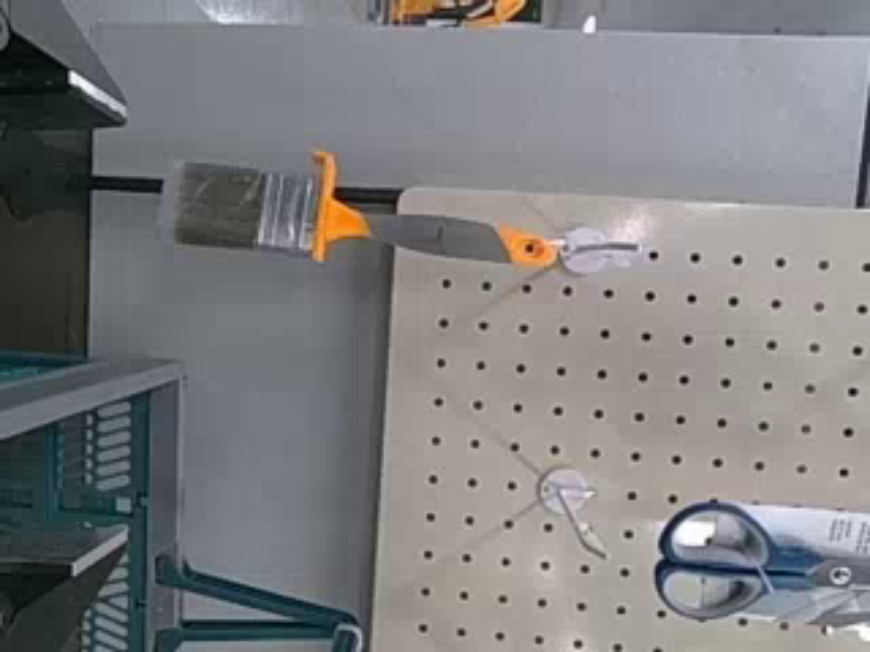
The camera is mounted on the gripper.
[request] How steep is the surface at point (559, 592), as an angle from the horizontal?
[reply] 1 deg.
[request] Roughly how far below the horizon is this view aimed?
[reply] 85 deg.
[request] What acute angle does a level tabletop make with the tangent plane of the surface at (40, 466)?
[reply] 3 deg.
